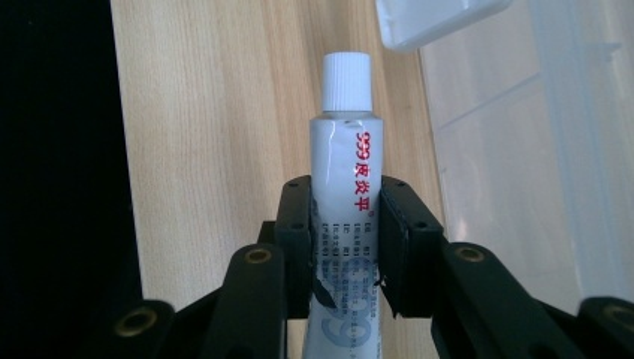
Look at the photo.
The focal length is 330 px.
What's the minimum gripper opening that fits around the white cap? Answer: 0.013 metres
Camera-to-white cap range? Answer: 0.091 metres
